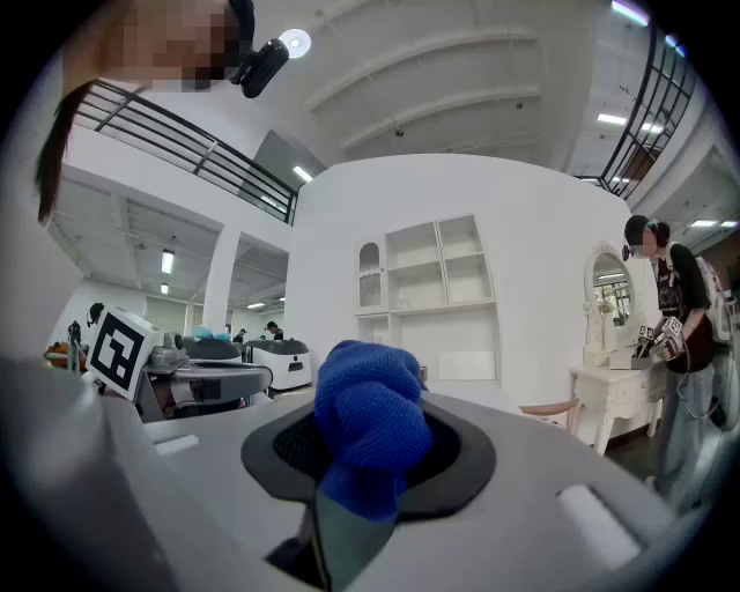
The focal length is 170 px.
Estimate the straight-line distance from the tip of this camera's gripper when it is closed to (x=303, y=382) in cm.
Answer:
164.9

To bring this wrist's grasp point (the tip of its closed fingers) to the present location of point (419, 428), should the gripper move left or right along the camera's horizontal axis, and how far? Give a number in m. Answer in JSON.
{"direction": "right", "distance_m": 0.026}

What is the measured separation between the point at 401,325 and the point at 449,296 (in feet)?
1.630

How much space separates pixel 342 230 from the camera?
1869 mm

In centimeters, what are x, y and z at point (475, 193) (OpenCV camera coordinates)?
(92.1, -93.8, 126.9)

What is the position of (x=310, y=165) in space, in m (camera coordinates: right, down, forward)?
(-1.399, -3.070, 3.309)

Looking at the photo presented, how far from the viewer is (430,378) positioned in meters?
1.214

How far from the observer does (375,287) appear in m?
1.302

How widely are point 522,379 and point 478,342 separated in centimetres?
40.3

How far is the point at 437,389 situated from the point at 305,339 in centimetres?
145.9

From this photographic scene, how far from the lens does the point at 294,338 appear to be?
1976 millimetres

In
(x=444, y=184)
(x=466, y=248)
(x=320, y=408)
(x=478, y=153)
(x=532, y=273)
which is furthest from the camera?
(x=478, y=153)

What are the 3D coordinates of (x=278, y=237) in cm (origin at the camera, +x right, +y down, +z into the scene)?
(-129.8, -86.3, 218.3)

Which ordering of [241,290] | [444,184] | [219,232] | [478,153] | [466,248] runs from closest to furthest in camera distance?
[466,248] → [444,184] → [219,232] → [478,153] → [241,290]

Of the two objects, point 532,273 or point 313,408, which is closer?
point 313,408

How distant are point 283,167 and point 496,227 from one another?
14.412 ft

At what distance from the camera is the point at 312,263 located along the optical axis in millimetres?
2021

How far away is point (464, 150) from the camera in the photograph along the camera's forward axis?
3094 millimetres

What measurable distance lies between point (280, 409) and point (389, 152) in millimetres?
5268

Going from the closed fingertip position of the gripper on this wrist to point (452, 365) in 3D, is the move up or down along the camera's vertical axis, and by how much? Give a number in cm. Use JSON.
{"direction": "down", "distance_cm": 42.9}

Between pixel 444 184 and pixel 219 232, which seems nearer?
pixel 444 184

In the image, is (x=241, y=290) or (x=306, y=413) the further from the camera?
(x=241, y=290)

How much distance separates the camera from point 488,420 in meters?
0.057

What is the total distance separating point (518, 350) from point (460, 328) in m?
0.438

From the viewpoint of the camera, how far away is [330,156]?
11.285 feet

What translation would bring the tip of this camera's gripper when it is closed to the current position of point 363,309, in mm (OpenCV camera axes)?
(-52, 21, 1204)

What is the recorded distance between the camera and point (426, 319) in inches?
52.73
